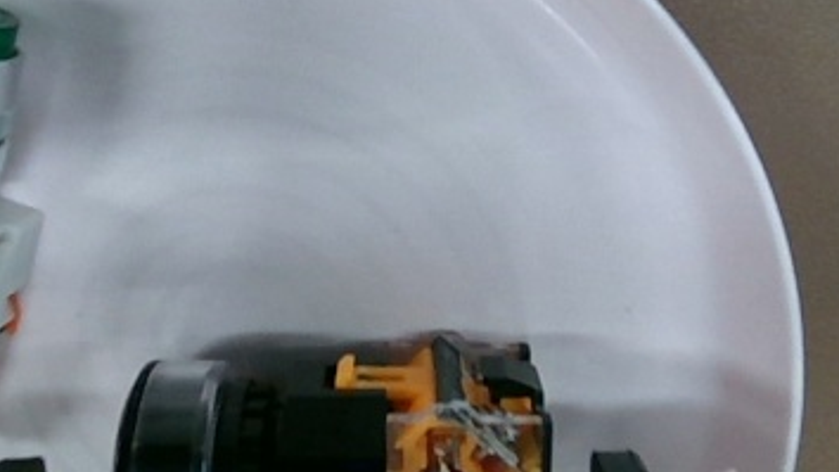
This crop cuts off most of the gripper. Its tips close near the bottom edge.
### I'd like the distance from the camera to the plate near 344,91. Use cm. Number only.
15.5

### In the image from the wrist camera, what shift lines the gripper up on the plate near 344,91? Use cm.
0.5 to the right, 6.8 up

